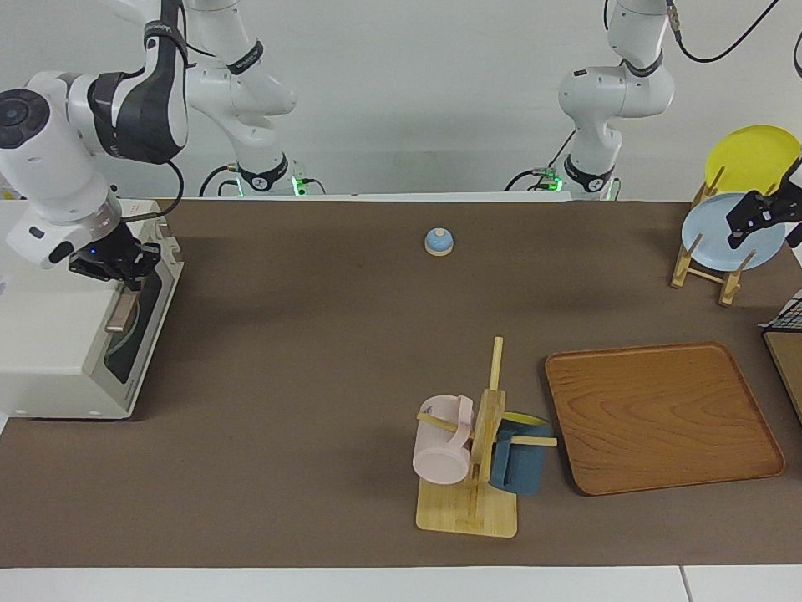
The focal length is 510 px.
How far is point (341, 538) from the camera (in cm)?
80.5
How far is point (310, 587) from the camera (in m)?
0.77
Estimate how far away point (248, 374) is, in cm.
96.8
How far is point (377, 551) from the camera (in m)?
0.79
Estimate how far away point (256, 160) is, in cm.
122.9
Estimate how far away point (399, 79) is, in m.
1.65
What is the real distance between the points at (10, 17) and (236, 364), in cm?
130.2
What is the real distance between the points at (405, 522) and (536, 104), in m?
1.44
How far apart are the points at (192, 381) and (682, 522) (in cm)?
88.0
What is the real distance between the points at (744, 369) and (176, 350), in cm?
109.8
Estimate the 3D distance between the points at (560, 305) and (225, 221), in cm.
78.4
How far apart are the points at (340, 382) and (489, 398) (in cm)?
44.6
